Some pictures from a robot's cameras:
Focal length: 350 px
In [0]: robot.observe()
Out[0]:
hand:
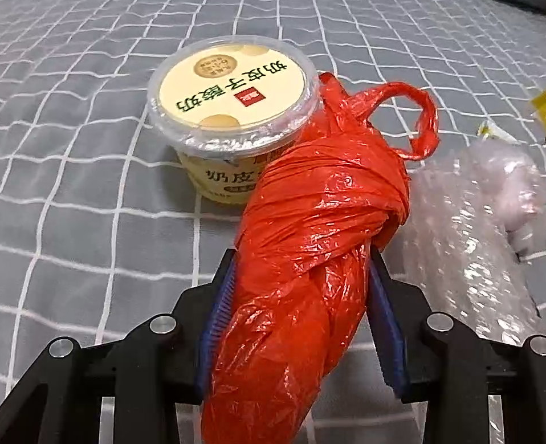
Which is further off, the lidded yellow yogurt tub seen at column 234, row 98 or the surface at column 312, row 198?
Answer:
The lidded yellow yogurt tub seen at column 234, row 98.
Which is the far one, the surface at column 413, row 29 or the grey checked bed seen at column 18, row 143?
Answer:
The surface at column 413, row 29.
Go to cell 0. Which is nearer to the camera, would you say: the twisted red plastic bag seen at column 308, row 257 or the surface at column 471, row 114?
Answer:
The twisted red plastic bag seen at column 308, row 257.
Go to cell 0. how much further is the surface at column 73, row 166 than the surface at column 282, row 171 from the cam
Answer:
0.090 metres.
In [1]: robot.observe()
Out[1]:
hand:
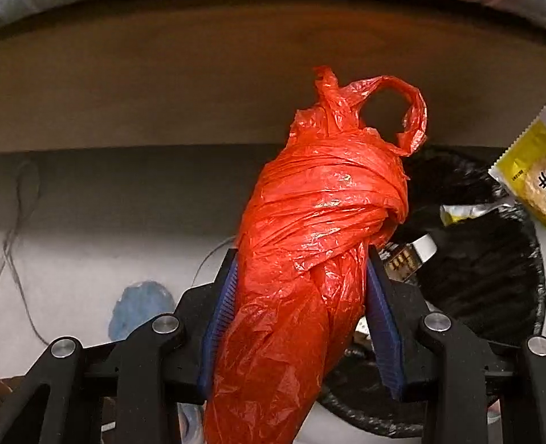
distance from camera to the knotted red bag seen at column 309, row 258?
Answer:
0.098 metres.
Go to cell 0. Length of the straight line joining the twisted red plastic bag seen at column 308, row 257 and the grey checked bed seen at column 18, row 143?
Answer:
0.238 metres.
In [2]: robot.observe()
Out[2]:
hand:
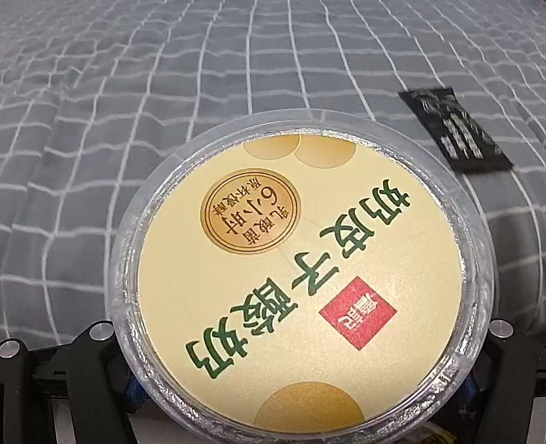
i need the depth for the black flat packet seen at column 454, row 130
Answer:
0.245 metres.
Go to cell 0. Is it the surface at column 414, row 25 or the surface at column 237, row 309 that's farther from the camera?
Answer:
The surface at column 414, row 25.
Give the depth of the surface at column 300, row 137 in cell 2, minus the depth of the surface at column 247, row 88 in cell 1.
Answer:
-0.147 metres.
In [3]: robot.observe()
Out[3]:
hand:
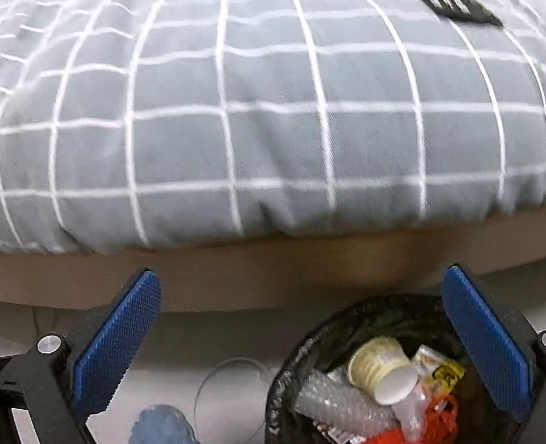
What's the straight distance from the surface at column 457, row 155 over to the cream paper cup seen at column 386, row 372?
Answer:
0.345 metres.
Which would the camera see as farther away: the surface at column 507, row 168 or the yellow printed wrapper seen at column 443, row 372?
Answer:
The yellow printed wrapper seen at column 443, row 372.
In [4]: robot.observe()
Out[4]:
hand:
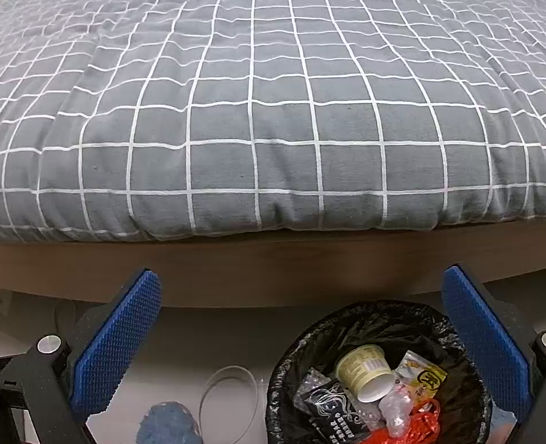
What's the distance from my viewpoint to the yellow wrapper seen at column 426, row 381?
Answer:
0.474 metres.
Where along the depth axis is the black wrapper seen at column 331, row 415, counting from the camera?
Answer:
0.462 metres.
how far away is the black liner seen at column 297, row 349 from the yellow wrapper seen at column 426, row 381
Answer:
0.234 metres.
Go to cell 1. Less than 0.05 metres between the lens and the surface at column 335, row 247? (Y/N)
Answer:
N.
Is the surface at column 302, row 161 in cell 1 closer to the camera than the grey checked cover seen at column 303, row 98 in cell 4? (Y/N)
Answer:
Y.
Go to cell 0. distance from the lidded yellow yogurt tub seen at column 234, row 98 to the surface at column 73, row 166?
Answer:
0.124 metres.
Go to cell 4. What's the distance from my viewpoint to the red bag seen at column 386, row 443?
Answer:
0.431 metres.
